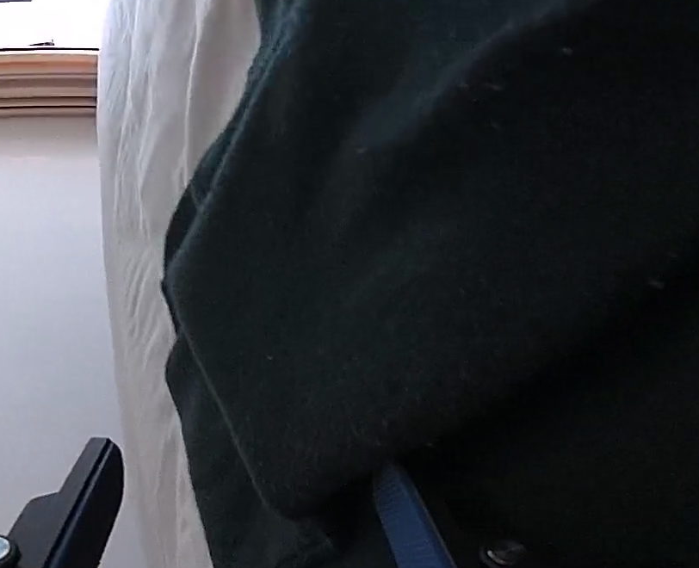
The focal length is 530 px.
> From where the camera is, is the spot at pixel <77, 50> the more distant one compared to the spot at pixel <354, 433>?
Yes.
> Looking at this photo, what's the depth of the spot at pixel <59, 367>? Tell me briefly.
Around 1.318 m.
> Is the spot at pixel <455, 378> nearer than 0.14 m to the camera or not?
Yes.
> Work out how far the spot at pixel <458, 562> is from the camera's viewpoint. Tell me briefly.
Close to 0.078 m.
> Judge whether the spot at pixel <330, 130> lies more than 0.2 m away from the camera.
No.
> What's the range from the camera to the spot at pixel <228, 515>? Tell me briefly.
Close to 0.191 m.
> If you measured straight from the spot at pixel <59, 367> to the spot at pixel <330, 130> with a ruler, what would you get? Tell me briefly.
Close to 1.462 m.
